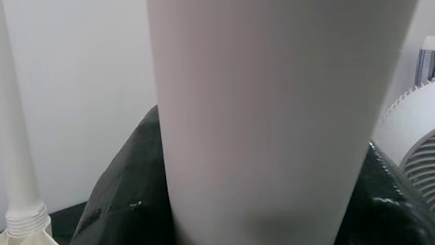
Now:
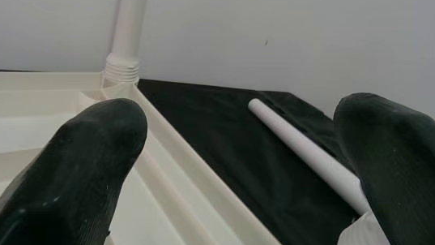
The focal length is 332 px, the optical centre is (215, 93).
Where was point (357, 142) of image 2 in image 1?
on the gripper
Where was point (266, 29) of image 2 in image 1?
hidden
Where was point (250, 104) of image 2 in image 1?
hidden
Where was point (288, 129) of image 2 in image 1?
hidden
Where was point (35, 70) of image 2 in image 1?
out of view
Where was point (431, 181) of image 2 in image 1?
on the gripper
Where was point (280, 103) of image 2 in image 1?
hidden
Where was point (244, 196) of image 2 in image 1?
out of view
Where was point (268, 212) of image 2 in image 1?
out of view
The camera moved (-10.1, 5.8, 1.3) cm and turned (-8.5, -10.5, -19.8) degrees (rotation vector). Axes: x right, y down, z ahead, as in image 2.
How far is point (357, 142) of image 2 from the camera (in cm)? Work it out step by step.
In image 1: it moves with the camera, so can't triangulate
Depth ≈ 8.8 cm
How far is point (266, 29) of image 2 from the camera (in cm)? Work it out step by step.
In image 1: hidden, so can't triangulate
Depth ≈ 63.5 cm
